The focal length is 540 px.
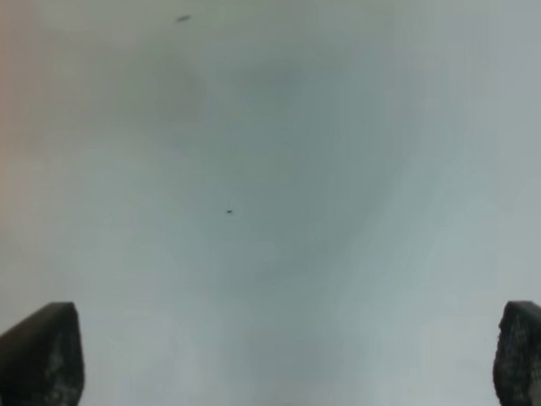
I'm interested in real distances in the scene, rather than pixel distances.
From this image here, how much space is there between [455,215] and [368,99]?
96 mm

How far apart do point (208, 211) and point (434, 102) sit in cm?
16.4

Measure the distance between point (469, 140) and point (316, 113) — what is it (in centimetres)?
10.2

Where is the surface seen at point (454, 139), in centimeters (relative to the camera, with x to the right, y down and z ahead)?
(12.1, -4.1, 35.6)

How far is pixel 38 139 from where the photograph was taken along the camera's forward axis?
350mm

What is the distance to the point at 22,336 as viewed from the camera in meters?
0.098

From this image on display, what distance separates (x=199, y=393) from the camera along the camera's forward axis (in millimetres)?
369

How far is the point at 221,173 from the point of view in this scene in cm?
35.4

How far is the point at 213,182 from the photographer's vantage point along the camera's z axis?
355mm

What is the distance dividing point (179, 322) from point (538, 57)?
0.958ft

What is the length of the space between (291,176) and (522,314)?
25.2cm

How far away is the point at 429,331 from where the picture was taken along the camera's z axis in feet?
1.207

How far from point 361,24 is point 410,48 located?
0.035 meters

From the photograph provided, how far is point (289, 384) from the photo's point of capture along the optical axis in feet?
1.213

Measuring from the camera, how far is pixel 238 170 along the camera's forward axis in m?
0.354

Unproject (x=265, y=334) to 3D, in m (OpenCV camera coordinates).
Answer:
(-0.004, 0.089, 0.366)

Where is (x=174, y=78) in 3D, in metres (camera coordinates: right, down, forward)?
(-0.062, -0.080, 0.348)

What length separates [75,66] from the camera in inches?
13.61
